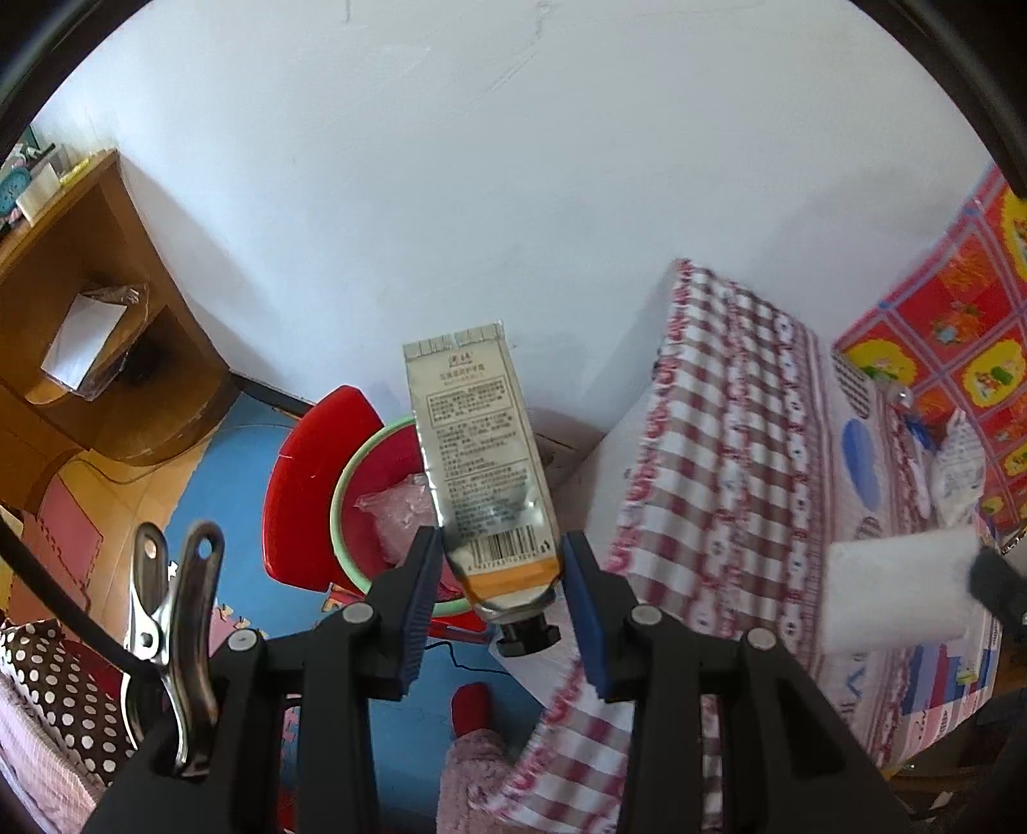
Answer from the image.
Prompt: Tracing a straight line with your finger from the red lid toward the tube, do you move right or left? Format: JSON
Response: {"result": "right"}

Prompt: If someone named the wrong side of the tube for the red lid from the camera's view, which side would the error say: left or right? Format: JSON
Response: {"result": "right"}

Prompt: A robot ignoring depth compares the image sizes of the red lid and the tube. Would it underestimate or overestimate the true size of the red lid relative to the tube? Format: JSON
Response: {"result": "underestimate"}

